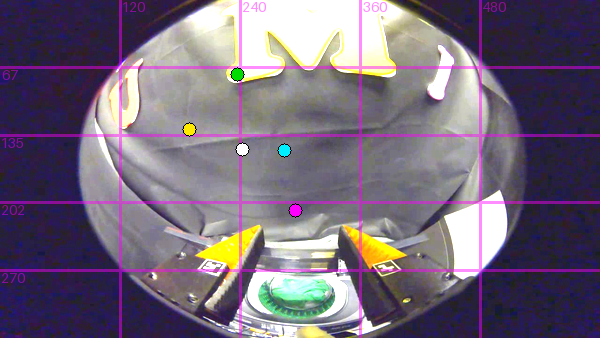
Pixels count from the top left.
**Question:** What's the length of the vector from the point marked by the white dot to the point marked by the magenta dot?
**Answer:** 332 millimeters

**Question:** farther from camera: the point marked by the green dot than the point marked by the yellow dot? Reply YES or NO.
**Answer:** NO

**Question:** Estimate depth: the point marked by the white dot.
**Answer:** 423 millimeters

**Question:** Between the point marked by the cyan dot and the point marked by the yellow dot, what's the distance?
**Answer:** 301 millimeters

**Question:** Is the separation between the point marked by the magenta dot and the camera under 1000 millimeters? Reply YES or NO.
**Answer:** YES

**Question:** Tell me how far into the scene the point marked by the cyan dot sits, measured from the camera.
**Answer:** 442 millimeters

